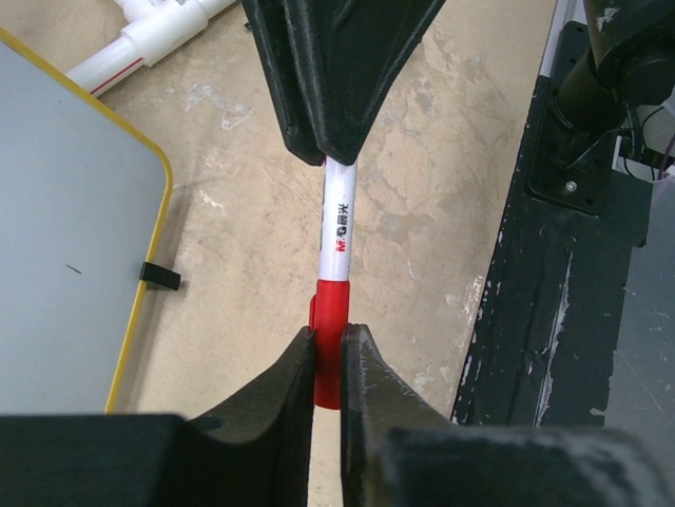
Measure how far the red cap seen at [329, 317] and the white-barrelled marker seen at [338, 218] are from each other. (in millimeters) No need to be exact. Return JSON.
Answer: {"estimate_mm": 32}
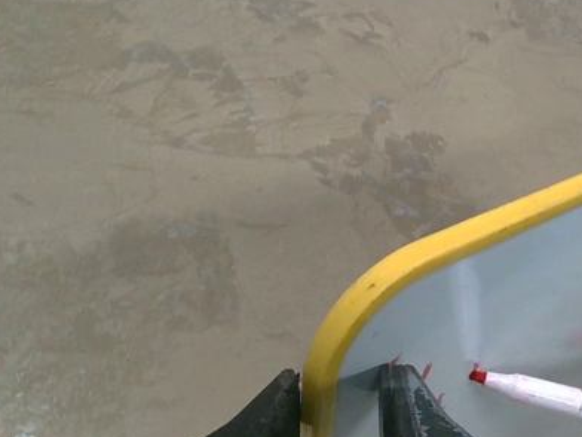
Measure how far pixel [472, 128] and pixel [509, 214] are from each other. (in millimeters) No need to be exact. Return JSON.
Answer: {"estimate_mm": 419}
